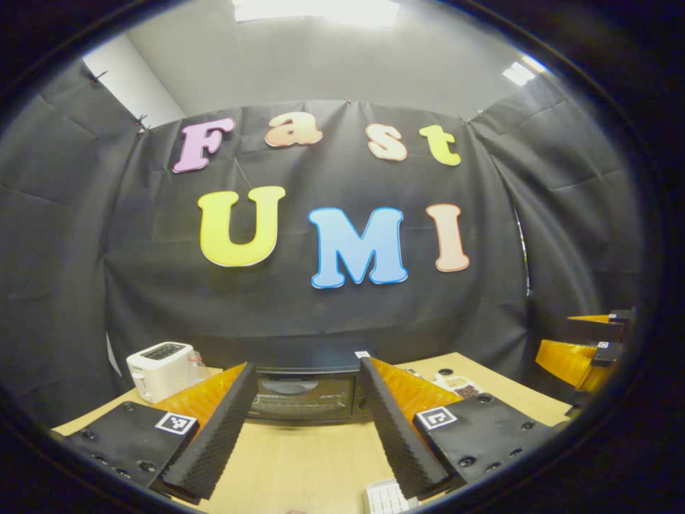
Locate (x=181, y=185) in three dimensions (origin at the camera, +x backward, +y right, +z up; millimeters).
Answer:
(-775, -691, 373)

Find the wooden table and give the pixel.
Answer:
(301,456)

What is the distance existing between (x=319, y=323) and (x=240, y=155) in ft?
2.864

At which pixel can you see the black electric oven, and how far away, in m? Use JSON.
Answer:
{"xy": [304, 396], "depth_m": 0.402}

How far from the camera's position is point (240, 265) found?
76.8 cm

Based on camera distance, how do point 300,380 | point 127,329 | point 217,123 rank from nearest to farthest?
point 300,380 → point 127,329 → point 217,123

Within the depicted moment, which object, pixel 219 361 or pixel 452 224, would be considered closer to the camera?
pixel 219 361

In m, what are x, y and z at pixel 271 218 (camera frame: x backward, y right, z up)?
(-0.815, -0.263, 0.165)

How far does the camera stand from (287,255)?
807mm

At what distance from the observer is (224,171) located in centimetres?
82.1

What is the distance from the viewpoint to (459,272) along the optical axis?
0.917m

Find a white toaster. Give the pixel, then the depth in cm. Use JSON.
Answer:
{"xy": [158, 368], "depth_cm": 36.4}

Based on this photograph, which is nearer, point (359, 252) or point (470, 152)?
point (359, 252)

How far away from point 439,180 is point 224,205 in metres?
0.981

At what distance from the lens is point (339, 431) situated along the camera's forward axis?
1.296 feet

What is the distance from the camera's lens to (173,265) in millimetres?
714

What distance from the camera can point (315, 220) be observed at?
84.7 centimetres

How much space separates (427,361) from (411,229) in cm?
61.7

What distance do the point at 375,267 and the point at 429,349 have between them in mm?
473

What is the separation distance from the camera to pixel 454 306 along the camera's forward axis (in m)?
0.893
